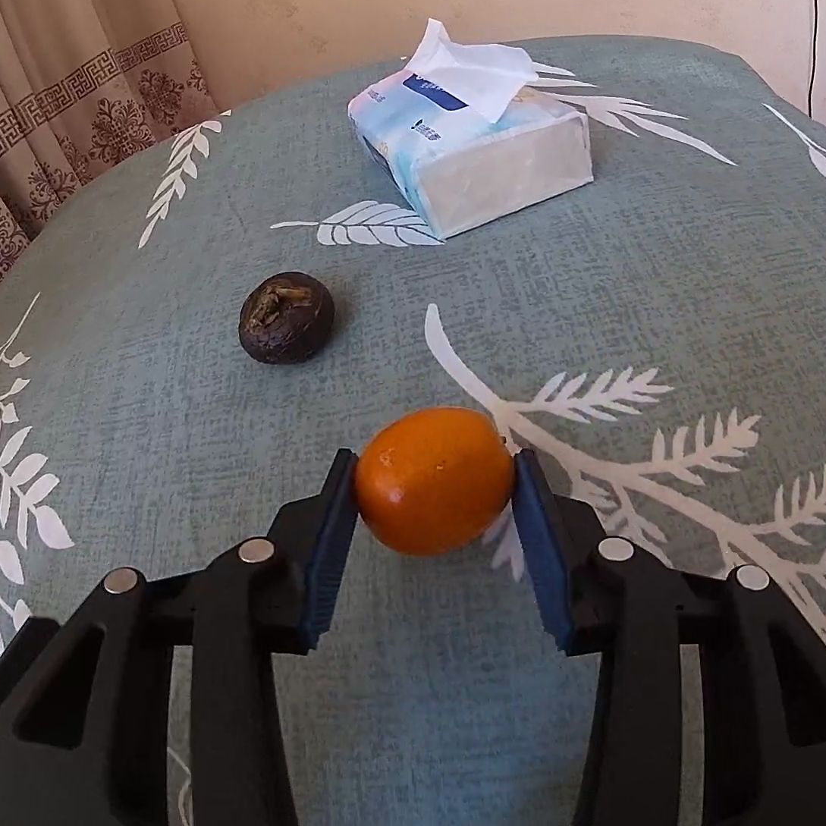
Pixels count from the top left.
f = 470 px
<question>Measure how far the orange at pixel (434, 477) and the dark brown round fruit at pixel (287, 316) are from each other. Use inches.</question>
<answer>Estimated: 4.0 inches.</answer>
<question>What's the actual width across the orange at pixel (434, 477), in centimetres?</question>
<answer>Looks like 3.9 centimetres.</answer>
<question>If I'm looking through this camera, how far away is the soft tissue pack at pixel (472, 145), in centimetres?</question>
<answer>Approximately 18.8 centimetres.</answer>
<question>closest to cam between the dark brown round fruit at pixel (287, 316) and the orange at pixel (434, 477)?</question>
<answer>I'd say the orange.</answer>
